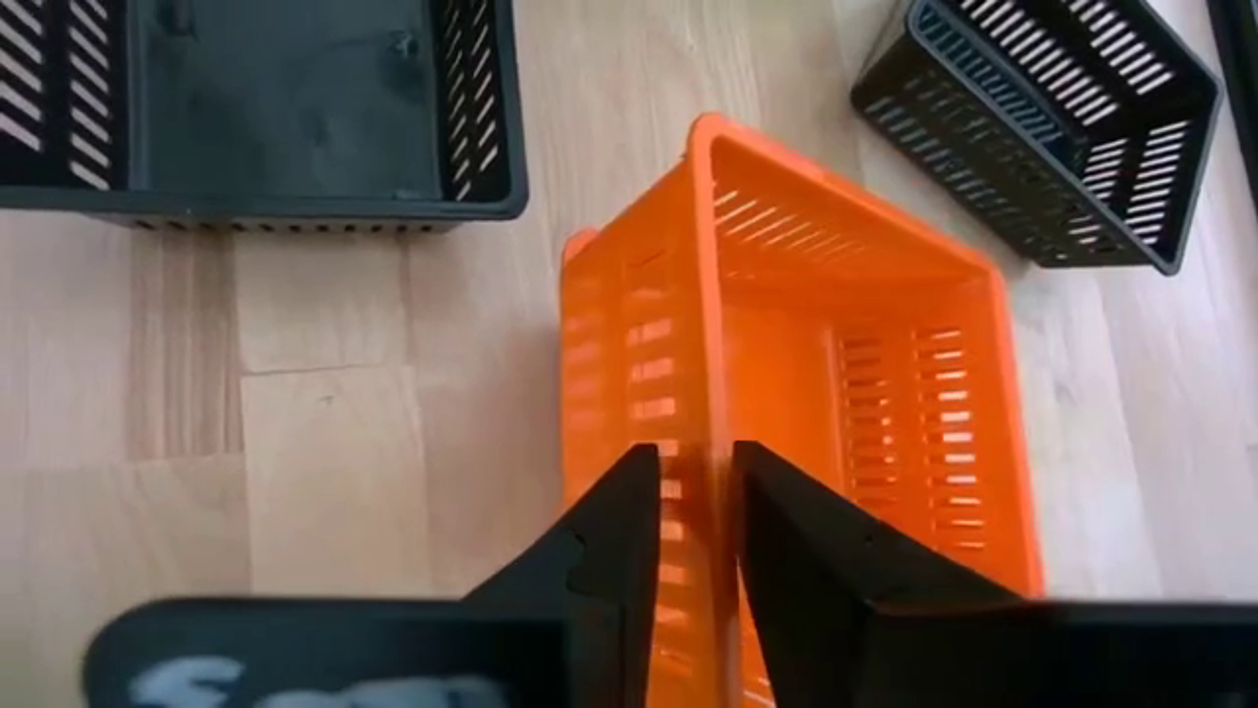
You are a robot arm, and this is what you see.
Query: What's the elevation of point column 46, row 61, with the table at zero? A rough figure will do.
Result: 32 mm
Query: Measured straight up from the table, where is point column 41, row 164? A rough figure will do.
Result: 34 mm
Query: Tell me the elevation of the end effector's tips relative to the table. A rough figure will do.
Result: 98 mm
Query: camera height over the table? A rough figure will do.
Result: 197 mm
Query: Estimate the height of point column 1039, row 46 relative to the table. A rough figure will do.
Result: 17 mm
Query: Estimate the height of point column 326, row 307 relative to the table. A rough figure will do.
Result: 0 mm
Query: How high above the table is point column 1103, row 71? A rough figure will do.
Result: 27 mm
